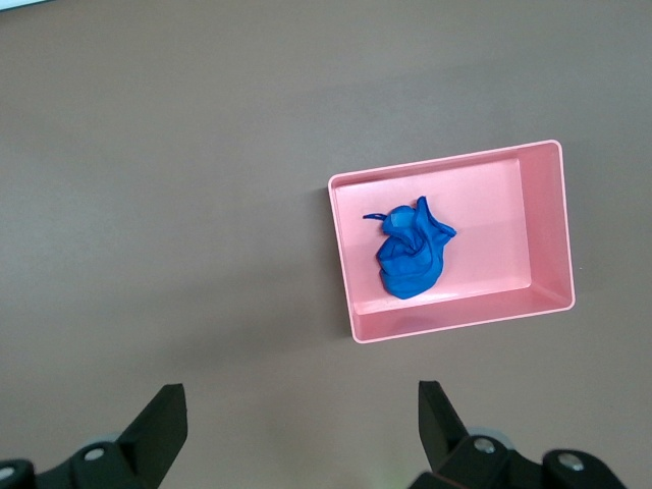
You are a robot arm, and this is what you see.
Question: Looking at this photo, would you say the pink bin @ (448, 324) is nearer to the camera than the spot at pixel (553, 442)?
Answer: yep

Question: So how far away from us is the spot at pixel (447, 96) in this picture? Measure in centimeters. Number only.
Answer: 61.2

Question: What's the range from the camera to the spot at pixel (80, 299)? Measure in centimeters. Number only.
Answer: 65.3

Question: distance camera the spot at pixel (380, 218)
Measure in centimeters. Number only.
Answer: 63.6

